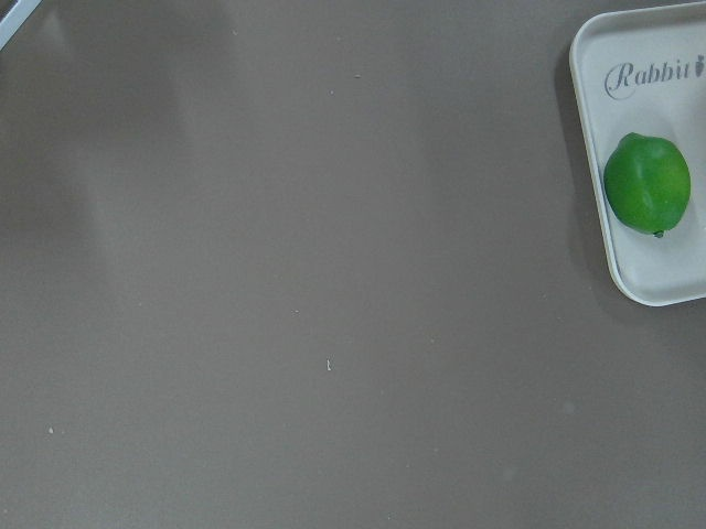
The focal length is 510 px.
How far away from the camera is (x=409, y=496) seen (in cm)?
36.4

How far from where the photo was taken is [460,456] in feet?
1.21

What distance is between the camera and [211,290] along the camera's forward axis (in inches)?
13.91

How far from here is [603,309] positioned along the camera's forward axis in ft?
1.26

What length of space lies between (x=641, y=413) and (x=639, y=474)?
4.5 cm

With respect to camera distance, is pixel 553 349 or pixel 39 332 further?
pixel 553 349

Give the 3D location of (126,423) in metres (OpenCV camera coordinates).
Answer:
(-0.153, 0.105, 0.345)

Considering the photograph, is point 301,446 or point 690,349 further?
point 690,349

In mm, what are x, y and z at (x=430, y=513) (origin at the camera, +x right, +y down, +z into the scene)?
(55, 175, 365)

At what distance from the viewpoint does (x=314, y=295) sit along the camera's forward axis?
361 millimetres

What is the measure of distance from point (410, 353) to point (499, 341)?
2.59 inches

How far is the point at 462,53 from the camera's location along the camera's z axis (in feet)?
1.24

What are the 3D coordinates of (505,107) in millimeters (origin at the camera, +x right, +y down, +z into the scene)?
(113, -119, 380)

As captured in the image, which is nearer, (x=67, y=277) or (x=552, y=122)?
(x=67, y=277)

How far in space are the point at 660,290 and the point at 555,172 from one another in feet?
0.39

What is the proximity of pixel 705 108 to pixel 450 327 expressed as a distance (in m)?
0.26

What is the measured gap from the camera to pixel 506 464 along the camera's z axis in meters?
0.37

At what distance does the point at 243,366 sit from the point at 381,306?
0.10 m

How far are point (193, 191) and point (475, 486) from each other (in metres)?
0.29

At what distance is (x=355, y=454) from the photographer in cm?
36.1

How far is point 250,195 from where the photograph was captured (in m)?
0.36
